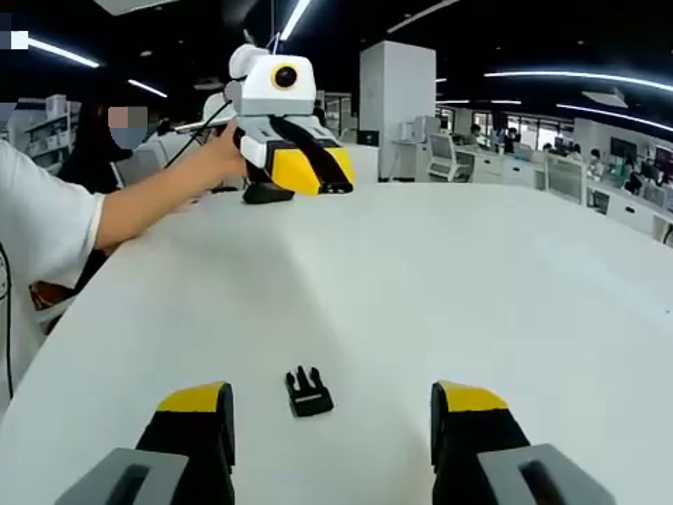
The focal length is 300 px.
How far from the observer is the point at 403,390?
200 millimetres

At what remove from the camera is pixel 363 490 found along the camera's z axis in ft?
0.388

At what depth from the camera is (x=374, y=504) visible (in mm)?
109

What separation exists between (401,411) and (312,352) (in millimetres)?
97

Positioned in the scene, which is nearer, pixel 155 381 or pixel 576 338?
pixel 155 381

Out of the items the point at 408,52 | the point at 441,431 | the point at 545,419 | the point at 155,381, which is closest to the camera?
the point at 441,431

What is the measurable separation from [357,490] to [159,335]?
232 millimetres

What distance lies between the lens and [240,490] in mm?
112

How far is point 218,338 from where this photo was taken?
258 millimetres

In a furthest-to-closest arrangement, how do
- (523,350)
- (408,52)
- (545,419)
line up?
(408,52) → (523,350) → (545,419)

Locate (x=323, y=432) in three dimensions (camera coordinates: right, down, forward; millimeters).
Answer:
(-8, 112, 160)

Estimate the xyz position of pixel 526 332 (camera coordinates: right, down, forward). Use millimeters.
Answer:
(210, 87, 270)

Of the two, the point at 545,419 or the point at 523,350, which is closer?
the point at 545,419

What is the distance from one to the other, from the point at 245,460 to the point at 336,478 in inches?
2.09

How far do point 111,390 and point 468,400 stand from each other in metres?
0.241

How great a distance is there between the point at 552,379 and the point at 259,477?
24.1cm

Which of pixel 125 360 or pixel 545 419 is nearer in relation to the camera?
pixel 545 419

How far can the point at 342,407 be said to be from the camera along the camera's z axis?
18.3 cm

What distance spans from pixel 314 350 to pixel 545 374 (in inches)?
8.39

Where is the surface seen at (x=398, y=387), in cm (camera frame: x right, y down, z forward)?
(4.7, 10.1, 20.3)

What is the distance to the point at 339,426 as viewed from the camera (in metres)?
0.165

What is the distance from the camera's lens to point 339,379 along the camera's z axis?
213 mm

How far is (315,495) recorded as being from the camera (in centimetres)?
11.5
